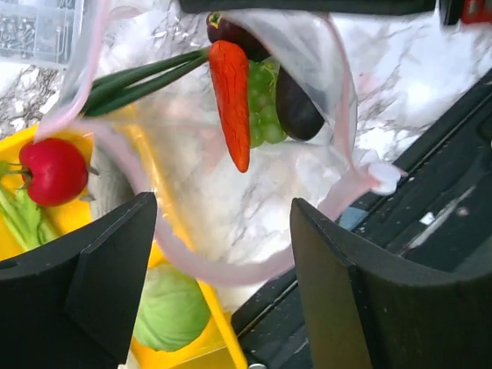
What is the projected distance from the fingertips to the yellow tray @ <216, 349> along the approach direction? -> Something like 1.9 centimetres.
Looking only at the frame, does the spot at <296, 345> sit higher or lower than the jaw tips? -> The spot at <296, 345> is lower in the frame.
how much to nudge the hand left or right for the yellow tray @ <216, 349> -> 1.8 centimetres left, approximately.
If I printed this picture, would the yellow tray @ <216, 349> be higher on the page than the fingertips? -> No.
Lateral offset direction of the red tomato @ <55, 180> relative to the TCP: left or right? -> Looks like left.
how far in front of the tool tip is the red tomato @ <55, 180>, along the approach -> 15.1 centimetres from the fingertips.
